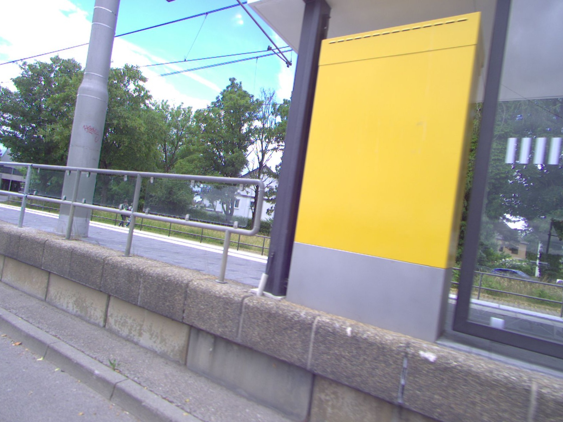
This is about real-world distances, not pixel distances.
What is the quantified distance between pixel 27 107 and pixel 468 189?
42.7 m

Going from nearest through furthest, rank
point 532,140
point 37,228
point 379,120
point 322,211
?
1. point 532,140
2. point 379,120
3. point 322,211
4. point 37,228

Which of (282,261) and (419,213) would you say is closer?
(419,213)

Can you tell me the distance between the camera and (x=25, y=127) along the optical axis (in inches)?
1284

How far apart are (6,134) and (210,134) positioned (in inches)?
769

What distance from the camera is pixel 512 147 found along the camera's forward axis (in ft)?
6.46

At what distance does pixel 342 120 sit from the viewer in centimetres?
257

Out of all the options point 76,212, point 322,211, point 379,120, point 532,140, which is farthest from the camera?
point 76,212

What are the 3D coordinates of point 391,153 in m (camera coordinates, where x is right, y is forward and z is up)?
(0.75, 2.36, 0.38)

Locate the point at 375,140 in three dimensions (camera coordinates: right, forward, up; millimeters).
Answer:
(662, 2439, 474)

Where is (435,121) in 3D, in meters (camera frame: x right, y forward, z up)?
(0.99, 2.22, 0.55)

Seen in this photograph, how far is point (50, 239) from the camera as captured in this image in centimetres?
437

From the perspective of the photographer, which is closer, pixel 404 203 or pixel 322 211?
pixel 404 203

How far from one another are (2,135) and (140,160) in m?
14.5

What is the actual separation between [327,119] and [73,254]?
3098 millimetres

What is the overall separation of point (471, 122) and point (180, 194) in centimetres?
4750

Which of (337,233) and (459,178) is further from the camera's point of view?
(337,233)

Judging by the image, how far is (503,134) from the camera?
6.67 ft

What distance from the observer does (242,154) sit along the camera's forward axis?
26.8 meters

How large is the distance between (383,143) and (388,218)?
0.50m

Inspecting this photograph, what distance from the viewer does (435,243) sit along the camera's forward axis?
2.15m

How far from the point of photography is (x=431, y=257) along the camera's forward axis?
2136 millimetres

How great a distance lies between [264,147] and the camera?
112ft
